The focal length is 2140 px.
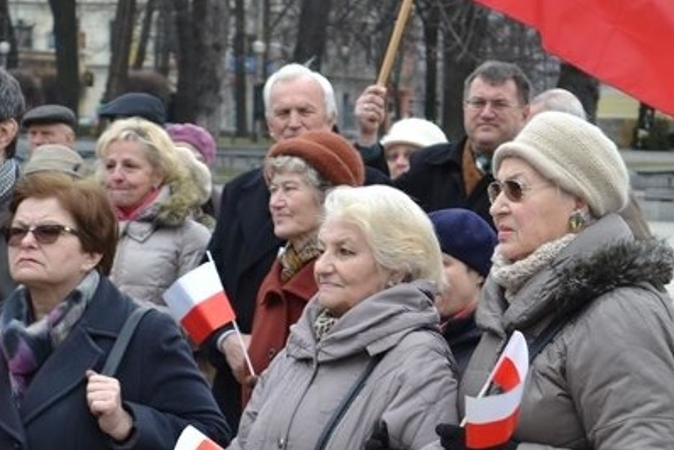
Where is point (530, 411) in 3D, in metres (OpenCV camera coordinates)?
(0.41, 0.40, 4.53)

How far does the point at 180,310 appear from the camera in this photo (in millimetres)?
5636

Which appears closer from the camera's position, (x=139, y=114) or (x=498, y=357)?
(x=498, y=357)

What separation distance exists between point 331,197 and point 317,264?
18 cm

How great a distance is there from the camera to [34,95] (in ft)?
37.0

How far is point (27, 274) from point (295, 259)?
5.78ft

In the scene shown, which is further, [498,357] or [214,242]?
[214,242]

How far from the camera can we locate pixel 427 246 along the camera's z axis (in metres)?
4.93

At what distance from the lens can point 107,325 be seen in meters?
4.91

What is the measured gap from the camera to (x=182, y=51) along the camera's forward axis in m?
38.9

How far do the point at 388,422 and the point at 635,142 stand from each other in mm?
57905

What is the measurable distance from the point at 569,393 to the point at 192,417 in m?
0.92

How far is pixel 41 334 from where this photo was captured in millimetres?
4893

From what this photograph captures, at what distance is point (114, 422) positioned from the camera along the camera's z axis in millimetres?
4692

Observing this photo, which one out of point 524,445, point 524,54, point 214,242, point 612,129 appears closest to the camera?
point 524,445

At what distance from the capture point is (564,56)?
747 centimetres

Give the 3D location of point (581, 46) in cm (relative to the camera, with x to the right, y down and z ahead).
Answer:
(87, -63, 757)

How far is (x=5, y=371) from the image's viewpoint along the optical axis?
16.1 ft

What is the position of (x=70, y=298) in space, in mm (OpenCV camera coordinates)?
(-613, 170, 4945)

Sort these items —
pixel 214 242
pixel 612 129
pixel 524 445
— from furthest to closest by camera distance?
pixel 612 129
pixel 214 242
pixel 524 445

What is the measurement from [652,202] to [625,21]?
27666 millimetres

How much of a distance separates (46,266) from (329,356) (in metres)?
0.68

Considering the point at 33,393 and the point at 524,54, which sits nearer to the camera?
the point at 33,393
